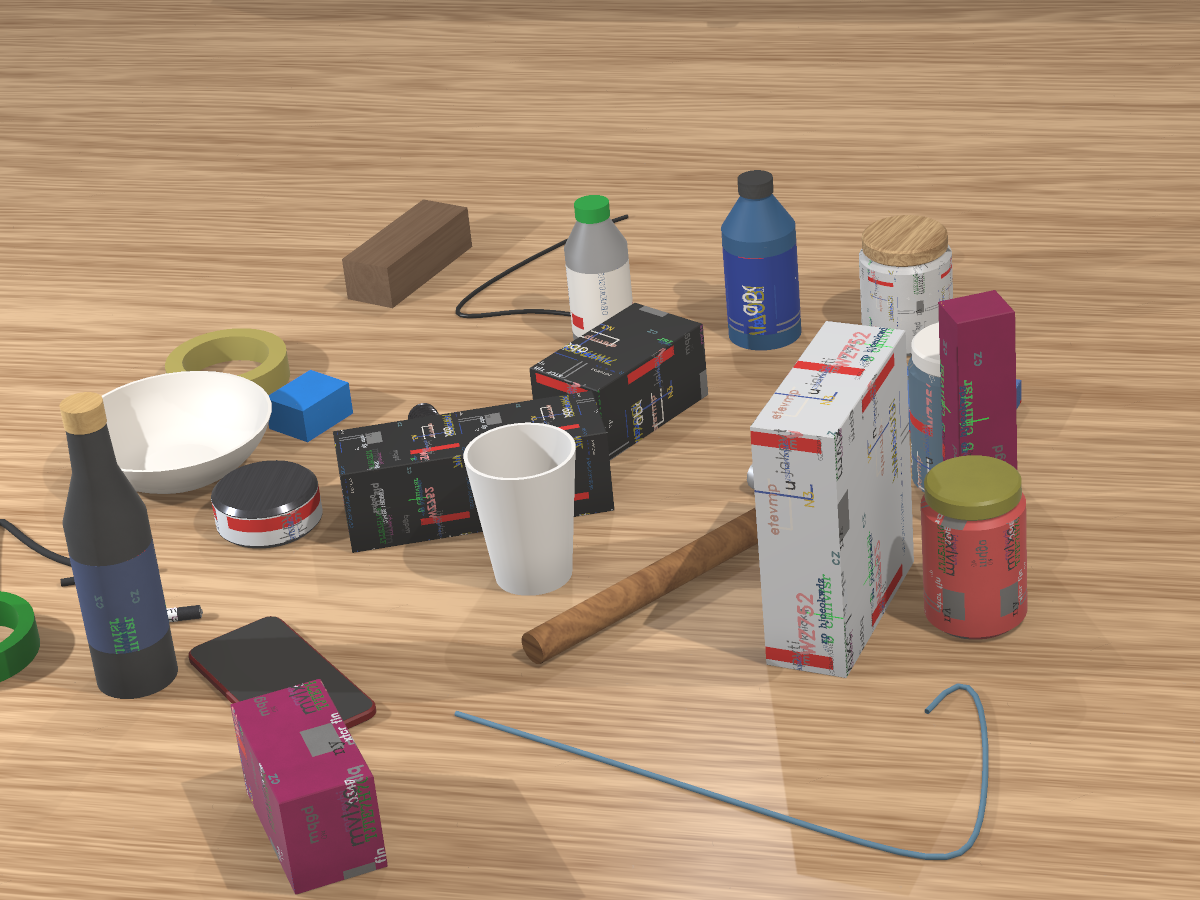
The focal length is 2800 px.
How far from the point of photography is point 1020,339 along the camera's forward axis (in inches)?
94.03

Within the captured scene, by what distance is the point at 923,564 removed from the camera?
79.10 inches

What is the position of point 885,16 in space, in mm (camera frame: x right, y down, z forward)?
(310, -471, 3042)

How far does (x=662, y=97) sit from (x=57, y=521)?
0.92 meters

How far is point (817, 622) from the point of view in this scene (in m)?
1.97

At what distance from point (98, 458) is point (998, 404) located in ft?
2.15

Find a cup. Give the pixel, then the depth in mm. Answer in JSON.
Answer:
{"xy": [525, 503], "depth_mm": 2057}

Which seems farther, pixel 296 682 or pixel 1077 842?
pixel 296 682

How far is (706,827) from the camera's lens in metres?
1.85

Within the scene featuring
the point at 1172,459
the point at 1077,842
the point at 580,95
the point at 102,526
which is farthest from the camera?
the point at 580,95

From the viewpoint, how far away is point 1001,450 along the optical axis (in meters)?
2.09

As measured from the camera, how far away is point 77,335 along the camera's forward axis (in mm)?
2549

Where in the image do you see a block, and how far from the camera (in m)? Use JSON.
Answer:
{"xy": [407, 253], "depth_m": 2.545}

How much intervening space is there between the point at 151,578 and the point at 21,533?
276mm

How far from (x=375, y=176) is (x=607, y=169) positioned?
9.21 inches

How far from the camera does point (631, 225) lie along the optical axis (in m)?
2.65

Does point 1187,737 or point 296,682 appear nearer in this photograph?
point 1187,737

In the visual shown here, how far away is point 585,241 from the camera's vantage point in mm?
2381

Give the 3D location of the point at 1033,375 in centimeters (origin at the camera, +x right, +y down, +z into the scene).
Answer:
(36.1, -6.2, 233.3)
